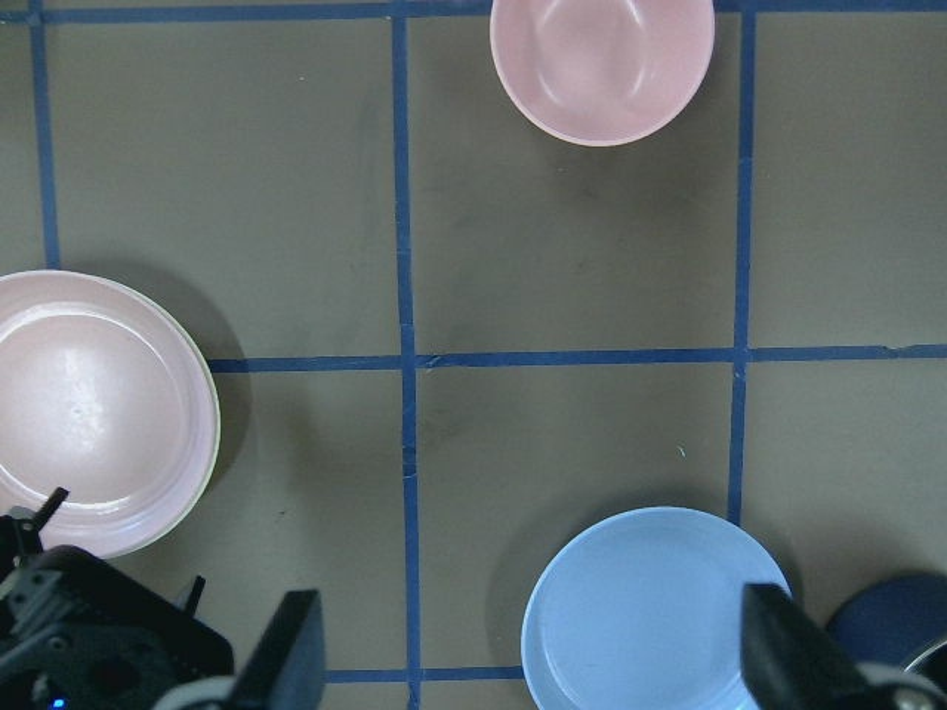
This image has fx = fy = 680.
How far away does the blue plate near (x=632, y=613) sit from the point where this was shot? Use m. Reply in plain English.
The z-distance from the camera to the blue plate near (x=632, y=613) is 0.513 m.
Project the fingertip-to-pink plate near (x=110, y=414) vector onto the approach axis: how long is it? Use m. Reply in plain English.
Ignoring sideways offset, the pink plate near (x=110, y=414) is ahead of the fingertips along the gripper's axis by 0.329 m.
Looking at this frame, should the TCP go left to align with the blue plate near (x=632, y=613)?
no
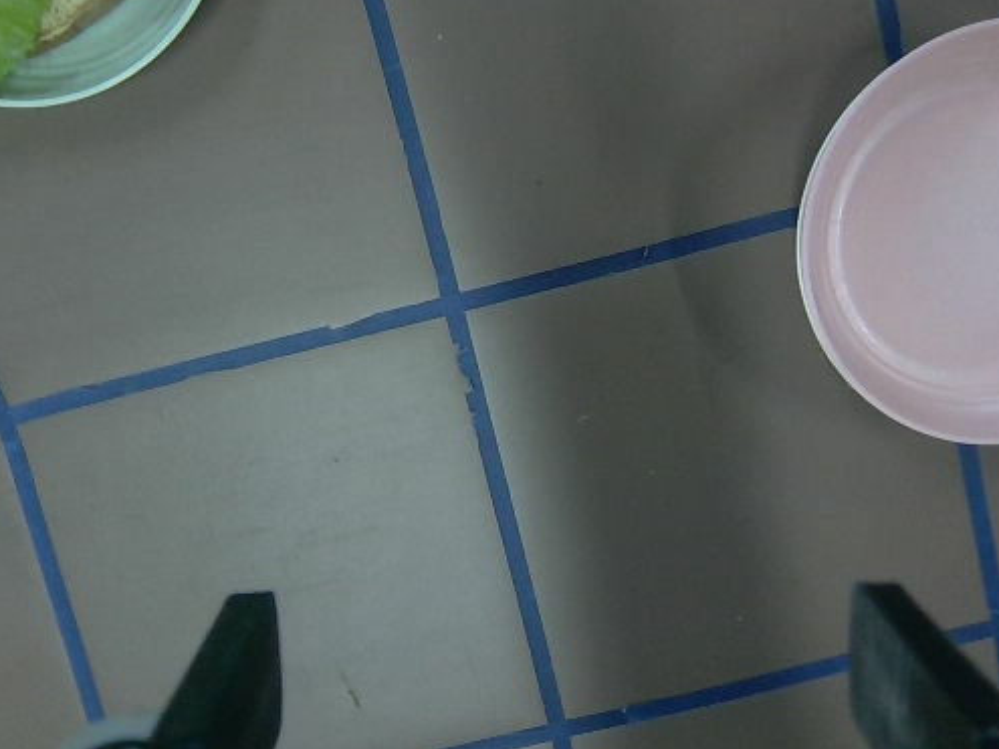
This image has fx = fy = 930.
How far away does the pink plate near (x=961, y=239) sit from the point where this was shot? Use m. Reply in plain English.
The z-distance from the camera to the pink plate near (x=961, y=239) is 0.482 m.
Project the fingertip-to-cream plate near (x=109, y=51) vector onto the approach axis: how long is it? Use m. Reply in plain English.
Ignoring sideways offset, the cream plate near (x=109, y=51) is ahead of the fingertips along the gripper's axis by 0.304 m.
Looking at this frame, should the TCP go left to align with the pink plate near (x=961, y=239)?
no
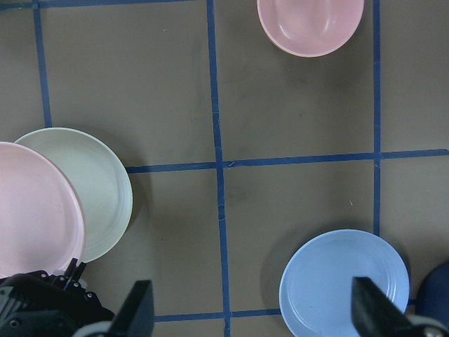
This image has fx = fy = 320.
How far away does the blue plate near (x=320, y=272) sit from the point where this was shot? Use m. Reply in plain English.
The z-distance from the camera to the blue plate near (x=320, y=272) is 0.508 m.
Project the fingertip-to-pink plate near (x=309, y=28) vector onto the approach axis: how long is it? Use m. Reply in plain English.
Ignoring sideways offset, the pink plate near (x=309, y=28) is ahead of the fingertips along the gripper's axis by 0.323 m.
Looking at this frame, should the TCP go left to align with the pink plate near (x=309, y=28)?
no
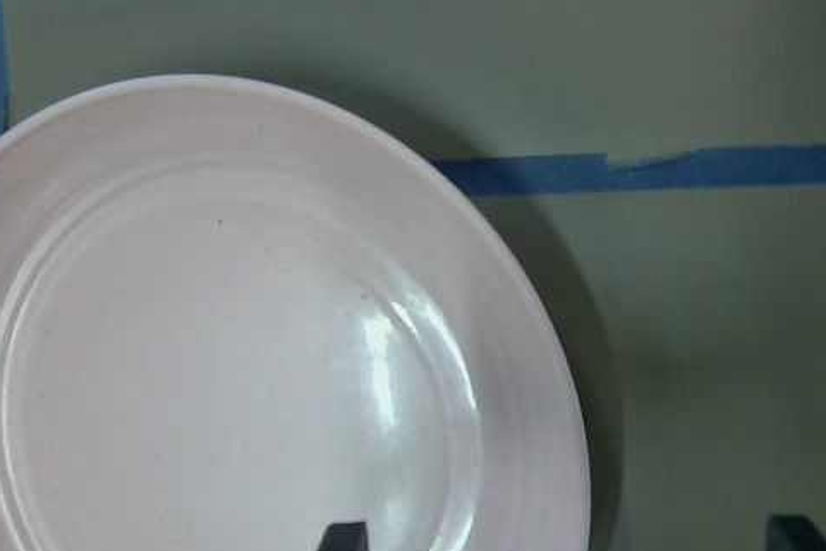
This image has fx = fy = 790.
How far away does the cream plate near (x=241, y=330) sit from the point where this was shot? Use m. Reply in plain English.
The z-distance from the camera to the cream plate near (x=241, y=330) is 0.219 m.
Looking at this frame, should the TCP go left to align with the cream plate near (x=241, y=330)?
yes
